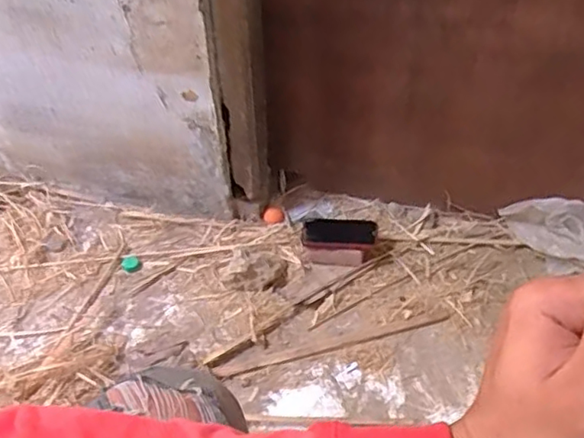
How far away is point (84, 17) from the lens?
0.944m

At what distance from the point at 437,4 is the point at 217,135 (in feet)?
1.314

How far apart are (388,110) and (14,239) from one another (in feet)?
2.459

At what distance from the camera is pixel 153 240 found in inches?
46.15

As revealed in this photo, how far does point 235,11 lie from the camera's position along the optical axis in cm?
88.9

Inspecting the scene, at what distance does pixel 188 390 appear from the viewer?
399 millimetres

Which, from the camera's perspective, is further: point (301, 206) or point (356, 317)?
point (301, 206)

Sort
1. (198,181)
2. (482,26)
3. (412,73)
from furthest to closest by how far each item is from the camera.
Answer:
(198,181), (412,73), (482,26)

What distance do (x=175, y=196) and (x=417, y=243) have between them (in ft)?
1.541

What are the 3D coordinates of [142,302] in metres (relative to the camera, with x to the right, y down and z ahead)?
(-0.268, 0.149, 1.073)

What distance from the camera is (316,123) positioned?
114.1cm

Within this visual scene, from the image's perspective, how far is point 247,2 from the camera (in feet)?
2.972

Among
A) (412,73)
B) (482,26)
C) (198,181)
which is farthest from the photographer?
(198,181)

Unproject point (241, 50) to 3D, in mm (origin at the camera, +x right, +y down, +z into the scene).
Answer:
(-77, -254, 934)

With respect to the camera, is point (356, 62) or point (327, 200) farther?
point (327, 200)

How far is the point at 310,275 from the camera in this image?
3.584 feet

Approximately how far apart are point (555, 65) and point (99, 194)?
2.828ft

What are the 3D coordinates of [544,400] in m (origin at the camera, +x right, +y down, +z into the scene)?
(0.096, 0.069, 0.231)

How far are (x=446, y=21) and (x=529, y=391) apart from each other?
80.9 centimetres

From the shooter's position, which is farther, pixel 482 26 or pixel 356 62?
pixel 356 62

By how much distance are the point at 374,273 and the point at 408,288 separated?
0.212ft

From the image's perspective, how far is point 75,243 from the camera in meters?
1.167

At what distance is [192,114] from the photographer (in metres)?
1.015
